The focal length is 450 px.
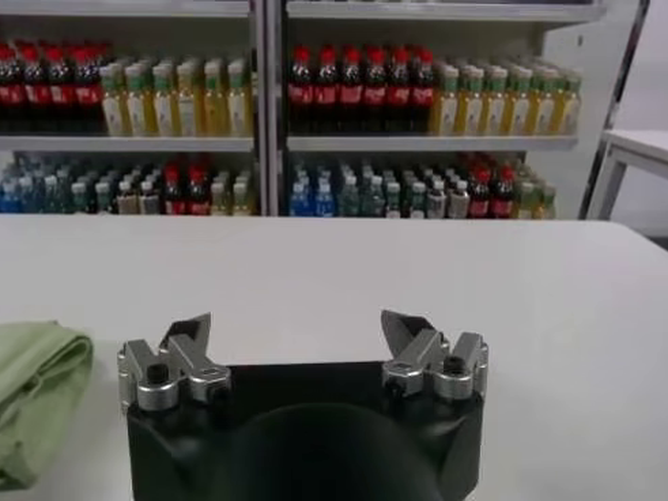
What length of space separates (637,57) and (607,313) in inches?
80.28

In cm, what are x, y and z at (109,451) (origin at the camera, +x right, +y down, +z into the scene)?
(-12.8, 11.5, 24.7)

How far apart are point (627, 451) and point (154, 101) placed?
134.2cm

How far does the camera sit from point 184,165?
1.492 meters

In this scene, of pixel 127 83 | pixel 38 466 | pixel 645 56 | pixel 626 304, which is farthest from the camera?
pixel 645 56

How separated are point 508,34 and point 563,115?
41.7 cm

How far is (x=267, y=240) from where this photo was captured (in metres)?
0.508

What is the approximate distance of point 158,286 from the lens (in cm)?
40.7

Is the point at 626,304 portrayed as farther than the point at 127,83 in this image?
No

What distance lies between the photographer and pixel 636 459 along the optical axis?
0.268 metres

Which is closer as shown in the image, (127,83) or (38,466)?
(38,466)

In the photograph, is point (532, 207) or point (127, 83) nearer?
point (127, 83)

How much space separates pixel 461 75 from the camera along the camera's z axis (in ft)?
4.391

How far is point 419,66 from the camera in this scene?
1315mm

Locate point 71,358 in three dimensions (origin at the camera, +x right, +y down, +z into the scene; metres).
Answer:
(-0.175, 0.072, 0.287)

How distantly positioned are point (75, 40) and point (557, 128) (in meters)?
1.574

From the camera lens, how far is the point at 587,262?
50.3 cm

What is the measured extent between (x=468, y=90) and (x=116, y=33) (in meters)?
1.153

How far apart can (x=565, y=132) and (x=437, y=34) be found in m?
0.538

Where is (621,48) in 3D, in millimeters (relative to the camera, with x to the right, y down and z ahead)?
(779, -550, 1275)

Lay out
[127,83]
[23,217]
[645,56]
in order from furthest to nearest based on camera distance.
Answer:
[645,56] → [127,83] → [23,217]

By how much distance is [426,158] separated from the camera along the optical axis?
164.1cm

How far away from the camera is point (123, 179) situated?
4.870 ft
